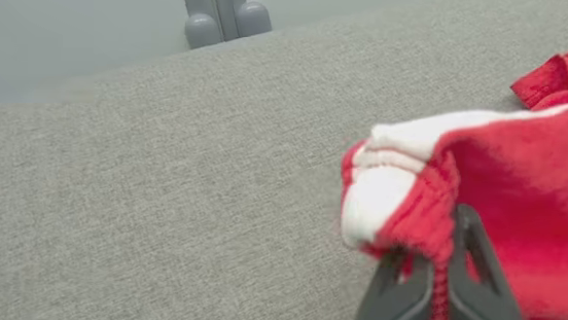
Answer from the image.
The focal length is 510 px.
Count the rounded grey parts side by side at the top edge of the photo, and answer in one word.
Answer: Two
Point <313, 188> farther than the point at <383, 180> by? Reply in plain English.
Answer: The additional distance from the camera to point <313, 188>, beyond the point at <383, 180>, is 0.161 meters.
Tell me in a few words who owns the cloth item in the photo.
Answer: Can't tell from the photo.
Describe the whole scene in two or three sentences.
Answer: A dark gripper at the bottom of the view is holding a piece of red and white fabric, which is bunched up and extends off the right side. Beneath it is a grey, woven-looking surface. At the top is a smooth pale grey area with a pair of rounded grey parts at the surface's edge.
